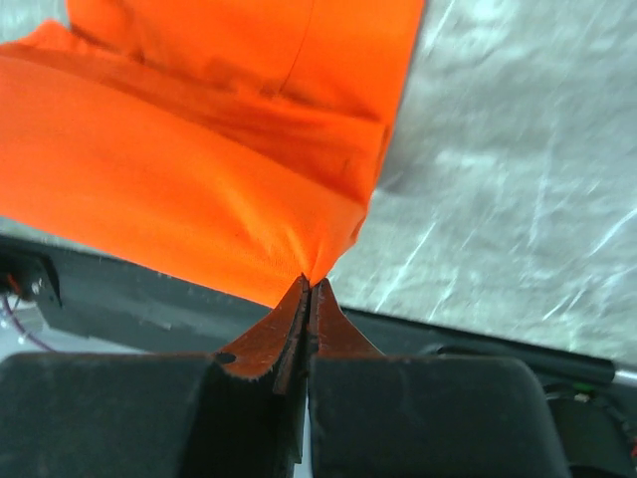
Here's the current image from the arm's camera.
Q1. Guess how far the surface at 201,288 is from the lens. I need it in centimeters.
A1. about 36.2 cm

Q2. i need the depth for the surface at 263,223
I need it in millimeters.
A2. about 146 mm

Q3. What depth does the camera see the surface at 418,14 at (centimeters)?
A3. about 20.1 cm

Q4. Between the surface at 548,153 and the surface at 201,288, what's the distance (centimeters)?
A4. about 29.6 cm

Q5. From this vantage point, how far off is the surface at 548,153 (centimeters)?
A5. about 21.7 cm

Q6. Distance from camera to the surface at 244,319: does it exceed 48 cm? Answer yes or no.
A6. no

